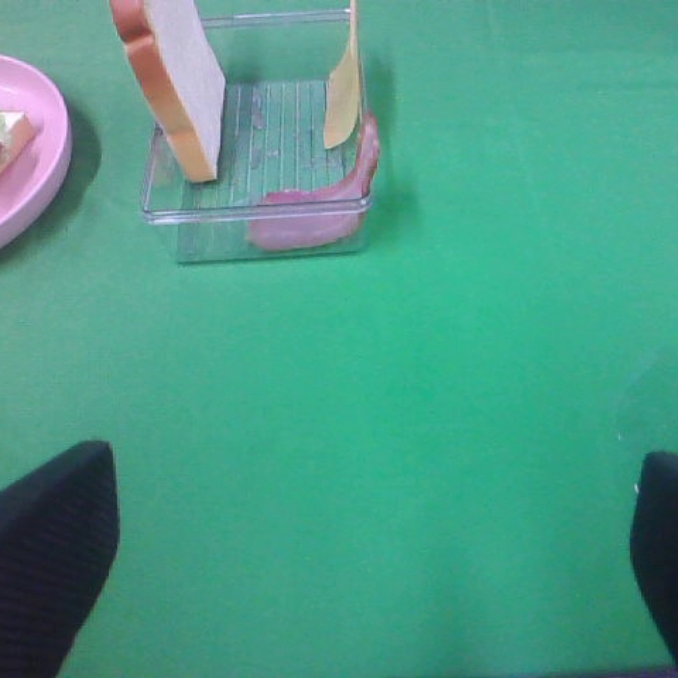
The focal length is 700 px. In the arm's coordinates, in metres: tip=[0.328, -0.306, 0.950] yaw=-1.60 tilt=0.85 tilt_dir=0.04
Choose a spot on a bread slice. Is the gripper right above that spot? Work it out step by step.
Bread slice: at (173, 60)
Where the gripper would land: (407, 618)
Gap right in the picture ≈ -0.131 m
Gap up in the picture ≈ 0.300 m
Picture right, in the arm's axes = (cos(yaw), sin(yaw)) = (cos(-1.60), sin(-1.60)) = (-0.029, -1.000)
Picture up, in the arm's axes = (-sin(yaw), cos(yaw)) = (1.000, -0.029)
Move = gap right × picture right + gap up × picture up = -0.131 × (-0.029, -1.000) + 0.300 × (1.000, -0.029) = (0.304, 0.122) m
New position = tip + move = (0.328, -0.306) + (0.304, 0.122) = (0.632, -0.184) m
Distance to move = √(0.304² + 0.122²) = 0.328 m
Lined up (within 0.02 m)? 0.328 ≥ 0.02, so no
